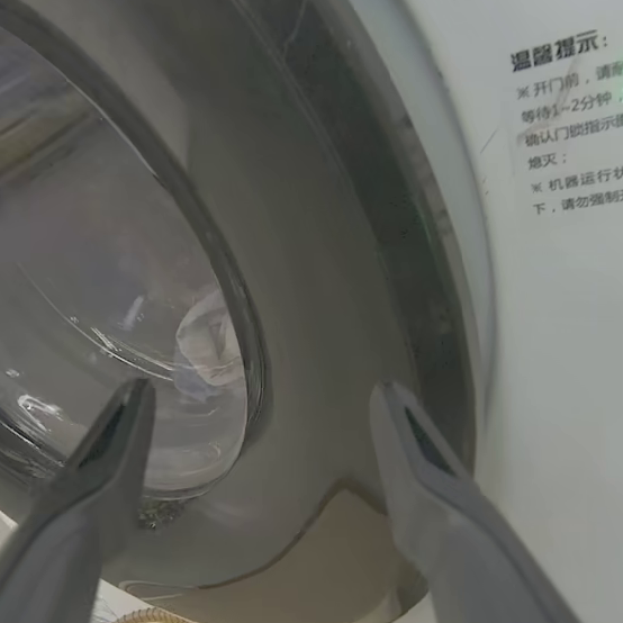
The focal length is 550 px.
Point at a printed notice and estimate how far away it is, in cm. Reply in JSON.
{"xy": [578, 111], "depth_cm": 12.0}
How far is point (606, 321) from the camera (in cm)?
14.2
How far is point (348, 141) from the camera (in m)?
0.118
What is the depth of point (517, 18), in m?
0.116
